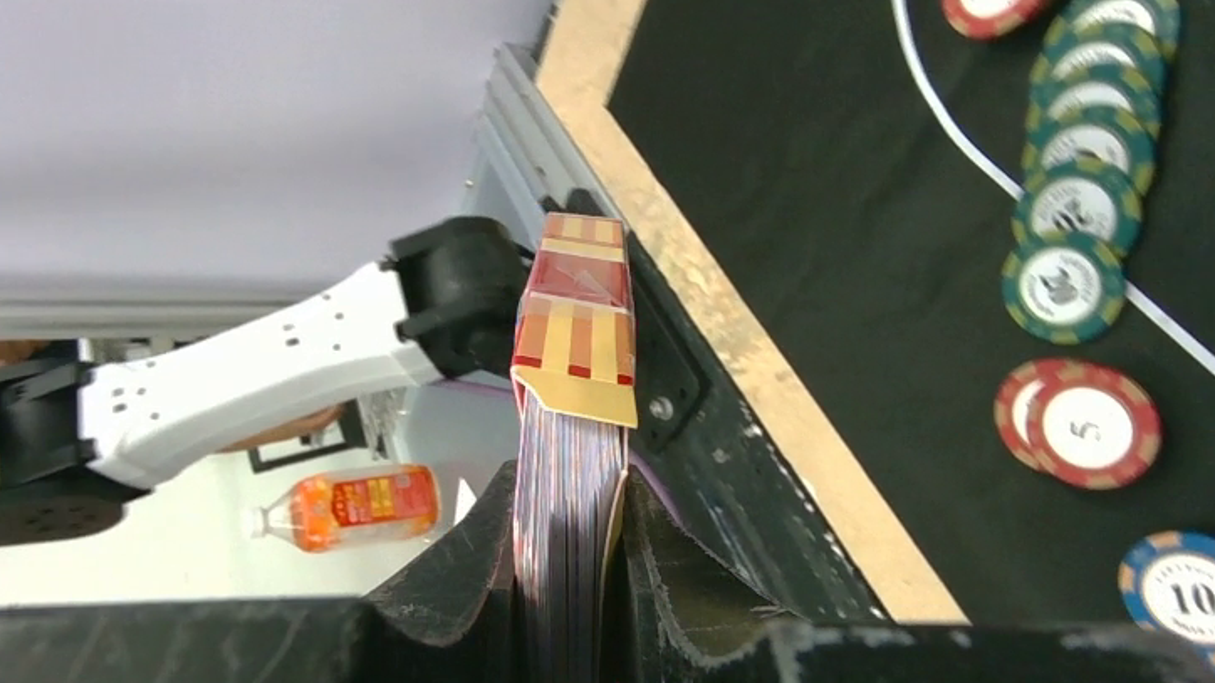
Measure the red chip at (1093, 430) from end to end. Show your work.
Real size ≈ 4.0 cm
Edges: (1073, 483), (1117, 371)
Size in pixels = √((1117 − 1073)² + (483 − 371)²) = 120 px
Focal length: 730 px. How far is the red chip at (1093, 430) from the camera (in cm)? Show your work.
Depth = focal length × real size / size in pixels = 730 × 4.0 / 120 = 24.3 cm
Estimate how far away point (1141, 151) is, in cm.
22.6
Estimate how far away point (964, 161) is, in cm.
28.5
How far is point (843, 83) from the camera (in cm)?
33.2
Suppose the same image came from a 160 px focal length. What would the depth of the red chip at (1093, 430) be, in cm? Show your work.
Depth = focal length × real size / size in pixels = 160 × 4.0 / 120 = 5.3 cm
